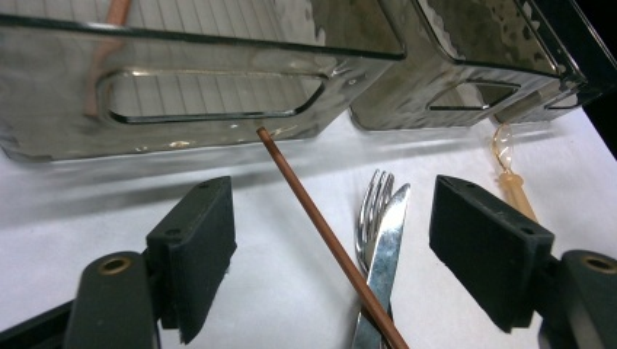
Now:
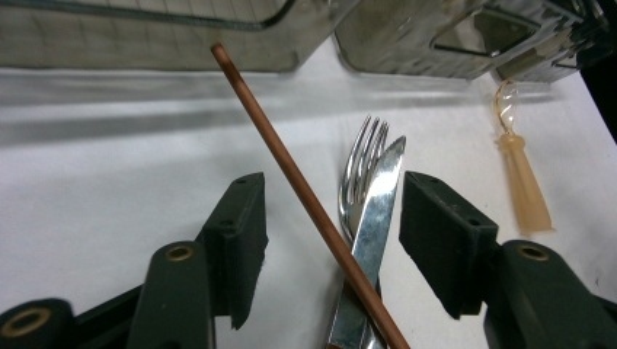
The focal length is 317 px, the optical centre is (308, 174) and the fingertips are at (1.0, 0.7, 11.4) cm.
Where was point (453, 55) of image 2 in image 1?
[448, 112]
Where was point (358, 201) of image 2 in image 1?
[371, 239]
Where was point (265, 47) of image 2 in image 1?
[295, 124]
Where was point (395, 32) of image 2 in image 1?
[397, 100]
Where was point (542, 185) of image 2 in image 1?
[542, 219]
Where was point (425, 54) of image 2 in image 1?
[424, 113]
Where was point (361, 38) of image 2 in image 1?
[370, 104]
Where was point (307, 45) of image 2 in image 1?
[327, 119]
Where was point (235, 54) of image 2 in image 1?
[272, 131]
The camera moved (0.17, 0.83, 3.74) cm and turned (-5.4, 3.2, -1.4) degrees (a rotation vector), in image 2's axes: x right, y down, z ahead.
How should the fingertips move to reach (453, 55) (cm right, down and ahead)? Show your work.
Same point in image 1: (448, 112)
Lens distortion: small
Without the rotation = (448, 112) rotated by (5.4, -3.2, 1.4) degrees = (432, 85)
Parallax in y = 85 - 55 = 30 px
Pixels from centre = 85 - 174 = -89 px
Depth = (focal length * move down - pixels from centre * move ahead) / parallax = (317 * 0.83 - (-89) * 3.74) / 30 = (263.11 - (-332.86)) / 30 = 595.97 / 30 = 19.9 cm
Right of the camera = (x - centre x) * depth / focal length = (453 - 308) * 19.9 / 317 = 9.1 cm
Down from the camera = (y - centre y) * depth / focal length = (55 - 174) * 19.9 / 317 = -7.5 cm
Offset = (right, down, depth) - fingertips = (9.1, -7.5, 19.9) - (1.0, 0.7, 11.4) = (8.1, -8.2, 8.5) cm
Is that point where the fingertips would close? no
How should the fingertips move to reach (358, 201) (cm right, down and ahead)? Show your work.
Same point in image 1: (371, 239)
Lens distortion: small
Without the rotation = (371, 239) rotated by (5.4, -3.2, 1.4) degrees = (351, 209)
Parallax in y = 209 - 201 = 8 px, too small to triangulate
Estimated depth ~ 15.0 cm
Right of the camera = (x - centre x) * depth / focal length = (358 - 308) * 15.0 / 317 = 2.4 cm
Down from the camera = (y - centre y) * depth / focal length = (201 - 174) * 15.0 / 317 = 1.3 cm
Offset = (right, down, depth) - fingertips = (2.4, 1.3, 15.0) - (1.0, 0.7, 11.4) = (1.4, 0.6, 3.6) cm
Is that point where the fingertips would close? no
